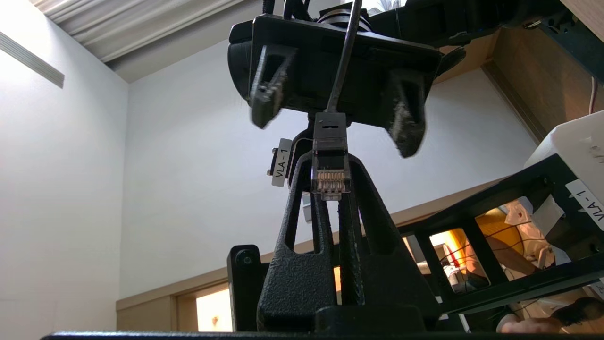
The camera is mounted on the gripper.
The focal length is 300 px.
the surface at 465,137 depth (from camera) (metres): 1.58
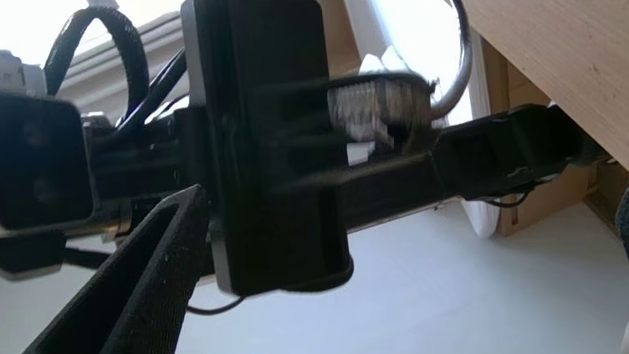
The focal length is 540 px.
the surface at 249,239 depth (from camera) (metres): 0.19
